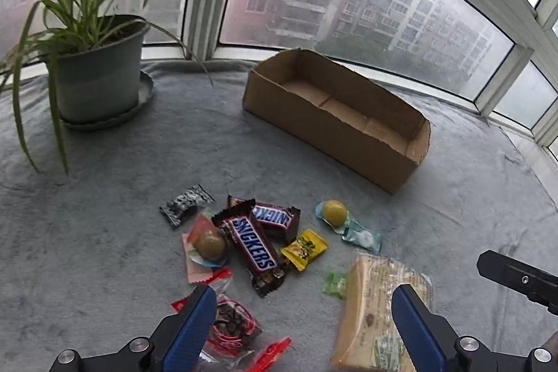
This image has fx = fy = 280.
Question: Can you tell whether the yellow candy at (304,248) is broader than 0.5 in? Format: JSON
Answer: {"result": true}

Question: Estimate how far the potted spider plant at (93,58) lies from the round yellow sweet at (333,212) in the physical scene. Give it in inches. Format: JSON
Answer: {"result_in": 12}

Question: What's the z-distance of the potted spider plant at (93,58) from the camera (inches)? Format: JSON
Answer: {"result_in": 7}

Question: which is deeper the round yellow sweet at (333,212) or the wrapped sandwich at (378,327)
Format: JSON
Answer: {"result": "round yellow sweet"}

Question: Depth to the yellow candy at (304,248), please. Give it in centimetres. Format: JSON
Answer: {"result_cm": 26}

